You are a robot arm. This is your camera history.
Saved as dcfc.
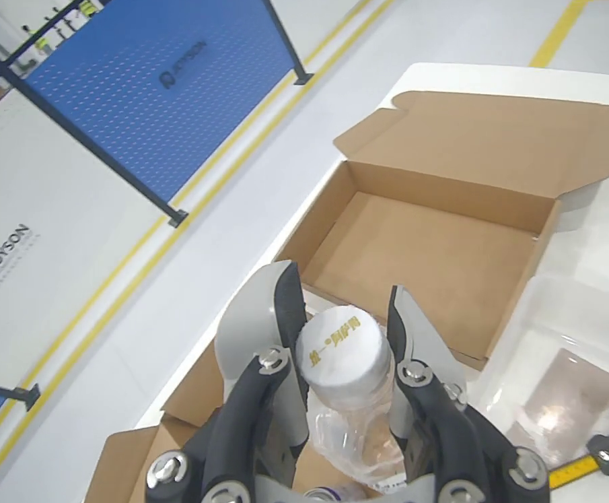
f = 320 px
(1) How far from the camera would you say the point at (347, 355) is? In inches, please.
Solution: 4.3
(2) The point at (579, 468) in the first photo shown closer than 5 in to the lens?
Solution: No
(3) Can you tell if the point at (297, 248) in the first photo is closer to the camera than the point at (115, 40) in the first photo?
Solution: Yes
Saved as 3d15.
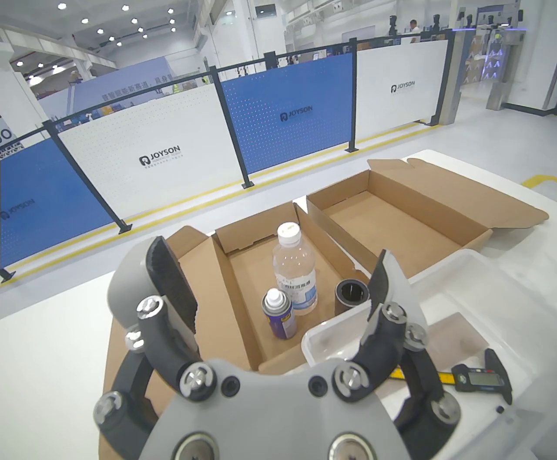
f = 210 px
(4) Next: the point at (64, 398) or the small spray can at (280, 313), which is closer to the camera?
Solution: small spray can at (280, 313)
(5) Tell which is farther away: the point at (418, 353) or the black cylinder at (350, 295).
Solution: black cylinder at (350, 295)
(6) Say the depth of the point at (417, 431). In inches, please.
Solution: 2.3
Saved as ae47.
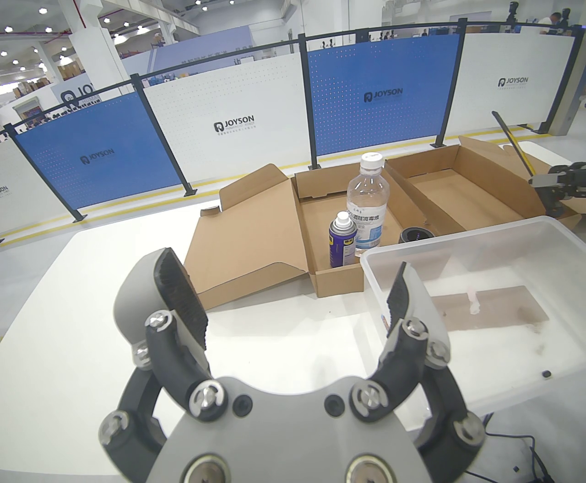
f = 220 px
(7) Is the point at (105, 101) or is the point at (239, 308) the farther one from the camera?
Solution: point at (105, 101)
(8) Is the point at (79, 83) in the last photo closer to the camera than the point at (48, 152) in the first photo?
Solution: No
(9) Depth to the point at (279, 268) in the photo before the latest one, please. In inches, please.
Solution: 11.8
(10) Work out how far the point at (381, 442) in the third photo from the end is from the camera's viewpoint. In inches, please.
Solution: 5.0
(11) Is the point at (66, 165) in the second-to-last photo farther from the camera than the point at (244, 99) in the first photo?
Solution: No
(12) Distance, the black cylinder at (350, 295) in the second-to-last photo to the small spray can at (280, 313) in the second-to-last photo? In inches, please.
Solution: 4.8
